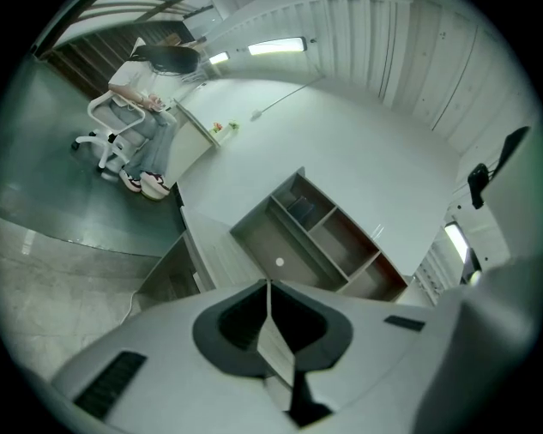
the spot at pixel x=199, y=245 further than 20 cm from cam Yes
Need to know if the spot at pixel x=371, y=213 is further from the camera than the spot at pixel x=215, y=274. Yes
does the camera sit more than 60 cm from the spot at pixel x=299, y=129 Yes
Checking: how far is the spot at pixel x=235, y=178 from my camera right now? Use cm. Around 104 cm
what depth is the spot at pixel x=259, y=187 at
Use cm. Around 94 cm
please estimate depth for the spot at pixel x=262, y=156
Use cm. Around 103 cm
